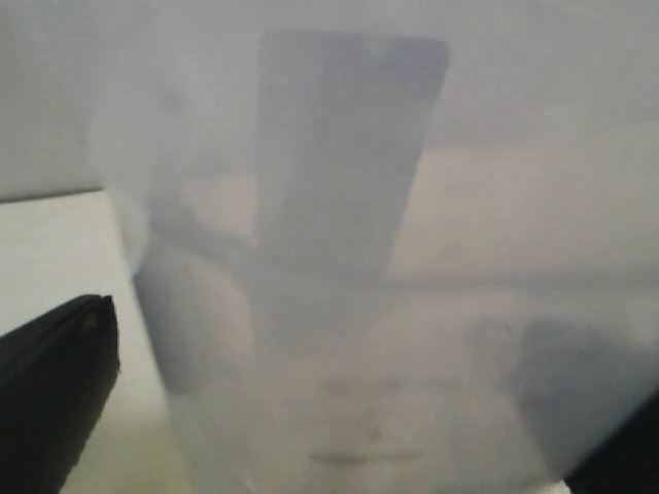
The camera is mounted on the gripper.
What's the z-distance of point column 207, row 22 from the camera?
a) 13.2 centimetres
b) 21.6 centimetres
b) 21.6 centimetres
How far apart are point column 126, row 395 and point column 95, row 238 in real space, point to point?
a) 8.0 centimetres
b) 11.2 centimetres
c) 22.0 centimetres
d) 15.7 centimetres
a) 8.0 centimetres
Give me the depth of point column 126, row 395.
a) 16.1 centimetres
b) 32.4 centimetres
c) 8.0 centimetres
a) 16.1 centimetres
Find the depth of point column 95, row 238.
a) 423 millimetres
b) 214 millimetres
b) 214 millimetres
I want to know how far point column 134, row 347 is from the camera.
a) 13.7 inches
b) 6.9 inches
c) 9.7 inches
b) 6.9 inches
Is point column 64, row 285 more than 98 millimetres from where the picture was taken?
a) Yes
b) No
a) Yes
